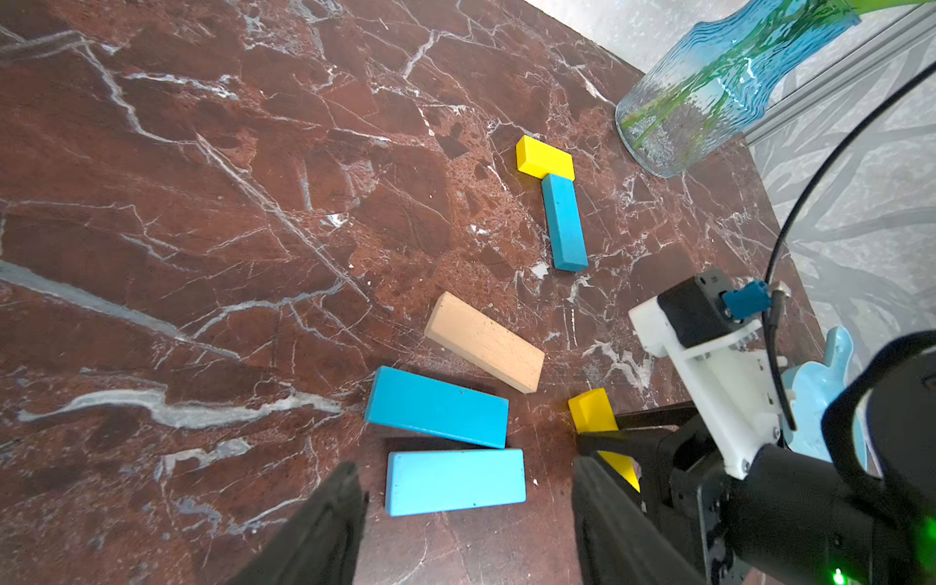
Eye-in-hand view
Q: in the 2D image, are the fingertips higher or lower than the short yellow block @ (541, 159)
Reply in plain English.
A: In the 2D image, the fingertips appear lower than the short yellow block @ (541, 159).
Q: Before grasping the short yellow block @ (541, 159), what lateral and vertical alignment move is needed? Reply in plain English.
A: You point straight at the short yellow block @ (541, 159) after moving 75 millimeters right and 51 millimeters up.
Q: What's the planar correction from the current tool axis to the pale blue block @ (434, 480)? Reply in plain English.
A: You point straight at the pale blue block @ (434, 480) after moving 18 millimeters left and 87 millimeters down.
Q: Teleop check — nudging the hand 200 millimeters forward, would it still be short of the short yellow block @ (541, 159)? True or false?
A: true
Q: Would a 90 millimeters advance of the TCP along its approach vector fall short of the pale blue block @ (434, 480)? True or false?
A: false
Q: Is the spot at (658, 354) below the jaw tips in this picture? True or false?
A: False.
